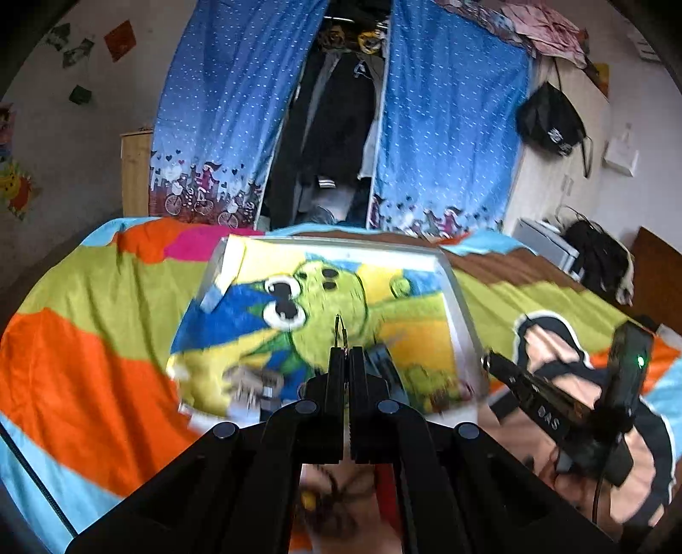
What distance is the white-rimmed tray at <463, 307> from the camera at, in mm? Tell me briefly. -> Close to 351 mm.
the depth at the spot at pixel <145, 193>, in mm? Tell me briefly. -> About 1061 mm from the camera.
